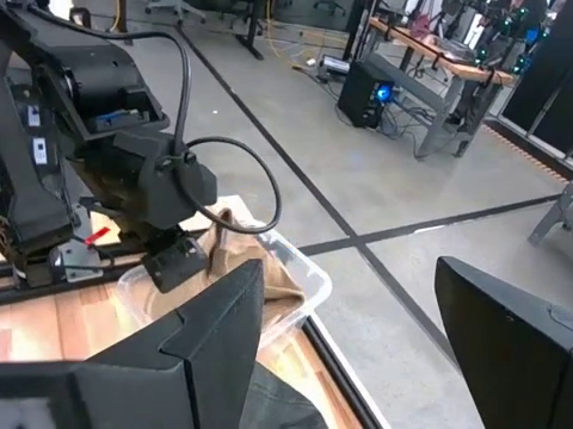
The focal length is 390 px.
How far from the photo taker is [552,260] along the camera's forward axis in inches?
104.62

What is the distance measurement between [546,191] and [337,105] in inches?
89.69

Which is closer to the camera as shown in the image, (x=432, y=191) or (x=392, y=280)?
(x=392, y=280)

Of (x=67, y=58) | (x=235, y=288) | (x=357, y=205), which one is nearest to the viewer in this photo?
(x=235, y=288)

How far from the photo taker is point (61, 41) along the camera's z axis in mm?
341

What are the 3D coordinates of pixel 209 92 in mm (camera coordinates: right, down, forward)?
(-674, -1089, 3516)

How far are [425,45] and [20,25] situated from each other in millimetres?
3367

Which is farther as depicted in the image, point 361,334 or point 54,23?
point 361,334

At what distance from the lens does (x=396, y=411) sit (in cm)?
151.0

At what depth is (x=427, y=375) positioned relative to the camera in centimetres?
167.4

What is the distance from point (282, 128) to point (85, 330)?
2.856 meters

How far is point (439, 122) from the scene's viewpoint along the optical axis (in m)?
3.313

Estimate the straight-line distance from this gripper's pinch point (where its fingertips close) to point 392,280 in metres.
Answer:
2.103

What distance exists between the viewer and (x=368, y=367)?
5.374ft

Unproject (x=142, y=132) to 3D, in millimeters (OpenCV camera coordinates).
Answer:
(-121, -70, 341)

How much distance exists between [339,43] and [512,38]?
3.061m

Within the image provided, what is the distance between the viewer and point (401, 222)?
2595 millimetres

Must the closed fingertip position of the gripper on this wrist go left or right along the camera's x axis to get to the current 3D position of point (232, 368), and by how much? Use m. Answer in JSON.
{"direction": "left", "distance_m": 0.031}

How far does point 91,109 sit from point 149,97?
0.051 metres

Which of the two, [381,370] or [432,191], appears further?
[432,191]

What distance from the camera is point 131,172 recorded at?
31.9cm

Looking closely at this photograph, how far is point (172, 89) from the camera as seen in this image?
3.348 m

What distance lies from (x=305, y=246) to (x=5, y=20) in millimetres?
1882

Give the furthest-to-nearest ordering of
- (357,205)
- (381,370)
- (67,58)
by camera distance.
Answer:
1. (357,205)
2. (381,370)
3. (67,58)

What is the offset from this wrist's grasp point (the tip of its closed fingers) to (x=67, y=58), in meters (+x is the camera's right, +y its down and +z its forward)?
(-0.193, -0.141, 0.213)

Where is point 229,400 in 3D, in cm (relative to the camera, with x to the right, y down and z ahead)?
(-1.1, 3.7, 7.8)

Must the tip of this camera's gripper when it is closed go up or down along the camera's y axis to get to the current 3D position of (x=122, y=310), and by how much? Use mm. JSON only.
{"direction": "down", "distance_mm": 137}
